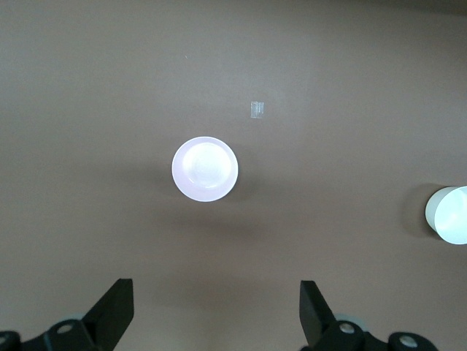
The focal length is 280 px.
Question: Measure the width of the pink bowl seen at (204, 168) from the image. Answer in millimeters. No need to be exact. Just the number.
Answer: 130

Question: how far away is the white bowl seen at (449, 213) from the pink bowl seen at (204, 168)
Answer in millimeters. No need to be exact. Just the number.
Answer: 496

